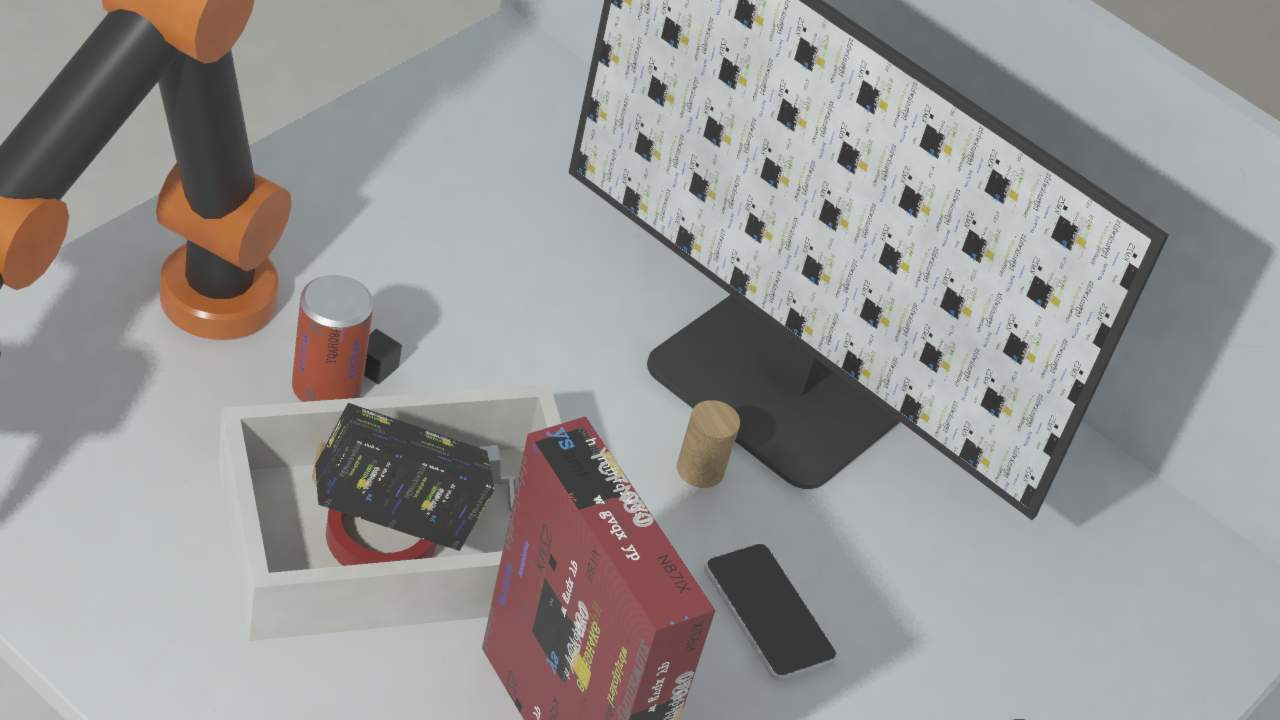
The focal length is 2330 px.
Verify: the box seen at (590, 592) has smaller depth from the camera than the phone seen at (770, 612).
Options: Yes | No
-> Yes
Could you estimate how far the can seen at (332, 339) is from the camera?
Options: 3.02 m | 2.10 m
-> 2.10 m
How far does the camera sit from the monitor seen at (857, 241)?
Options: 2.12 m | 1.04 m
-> 2.12 m
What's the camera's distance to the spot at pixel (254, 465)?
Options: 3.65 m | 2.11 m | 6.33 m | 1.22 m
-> 2.11 m
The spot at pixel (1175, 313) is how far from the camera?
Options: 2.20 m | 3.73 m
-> 2.20 m
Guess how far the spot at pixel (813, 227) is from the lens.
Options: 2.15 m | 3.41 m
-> 2.15 m
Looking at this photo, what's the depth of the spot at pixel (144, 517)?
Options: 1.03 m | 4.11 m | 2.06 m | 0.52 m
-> 2.06 m
